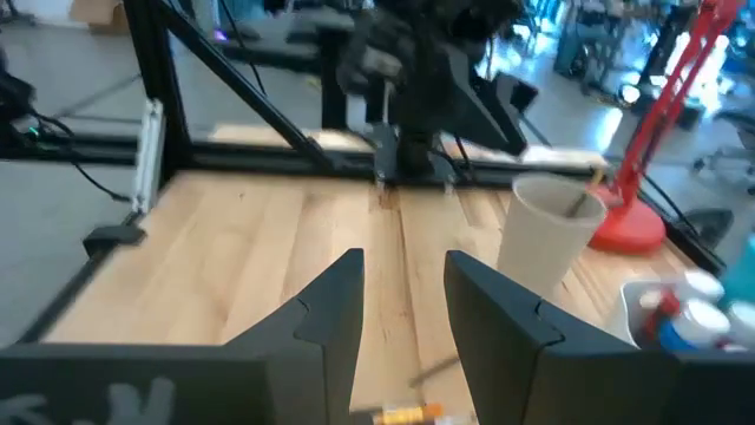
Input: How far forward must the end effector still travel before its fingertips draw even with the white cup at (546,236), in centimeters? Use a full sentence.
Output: Along where the gripper points, the separation between its tips and the white cup at (546,236) is 22.6 cm.
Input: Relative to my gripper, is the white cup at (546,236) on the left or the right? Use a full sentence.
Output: Compared with the jaws, the white cup at (546,236) is off to the right.
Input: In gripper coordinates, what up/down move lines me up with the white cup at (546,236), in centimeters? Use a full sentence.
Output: The up/down offset of the white cup at (546,236) from the tool axis, in the gripper's own frame, is 8.7 cm down.
